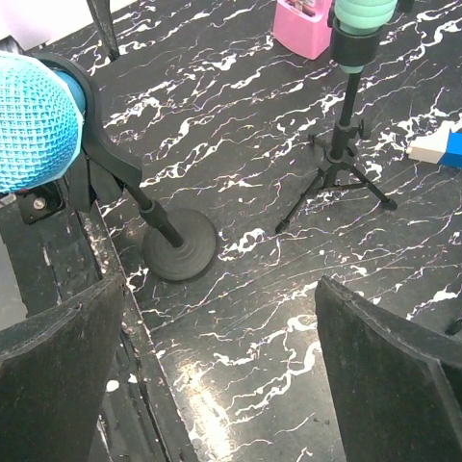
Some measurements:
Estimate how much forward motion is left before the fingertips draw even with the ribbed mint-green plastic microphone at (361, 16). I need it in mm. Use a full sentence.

In the pointing direction, the distance still to close between the jaws and the ribbed mint-green plastic microphone at (361, 16) is 138 mm.

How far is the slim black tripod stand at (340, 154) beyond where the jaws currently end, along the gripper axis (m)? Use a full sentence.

Along the tool axis, the slim black tripod stand at (340, 154) sits beyond the tool tip by 0.265 m.

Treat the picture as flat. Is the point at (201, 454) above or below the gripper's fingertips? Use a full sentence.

In the picture, the point at (201, 454) is below the gripper's fingertips.

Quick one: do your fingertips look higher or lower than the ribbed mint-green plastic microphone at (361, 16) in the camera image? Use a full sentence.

The fingertips are lower in the camera image.

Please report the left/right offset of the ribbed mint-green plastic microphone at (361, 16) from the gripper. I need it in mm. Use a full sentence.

The side-to-side move that centers the gripper on the ribbed mint-green plastic microphone at (361, 16) is 76 mm to the right.

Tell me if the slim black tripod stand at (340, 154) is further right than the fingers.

yes

